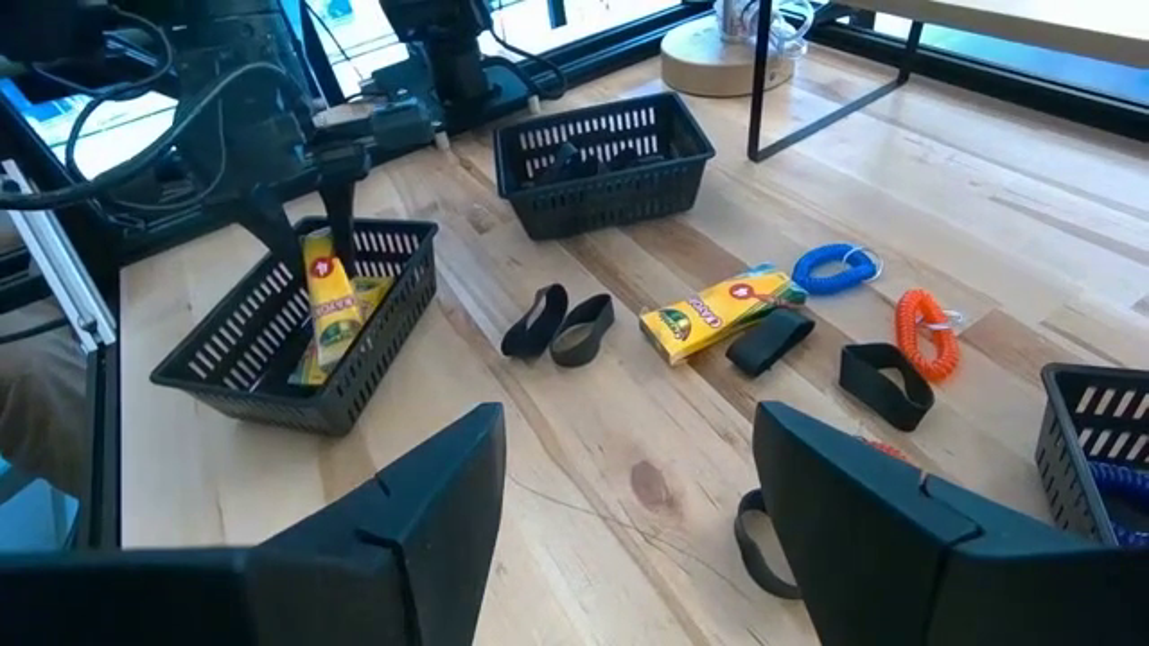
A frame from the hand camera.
[request] If someone said the yellow packet at pixel column 692, row 323 is to the right of the orange coil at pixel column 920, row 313 in this photo, would they be right?
[reply] No.
[request] Horizontally speaking, is the orange coil between the yellow packet at pixel column 692, row 323 and the left edge of the image?
[reply] No.
[request] Does the part of the small black basket at pixel column 1096, row 424 lie within pixel columns 0 to width / 2?
[reply] No.
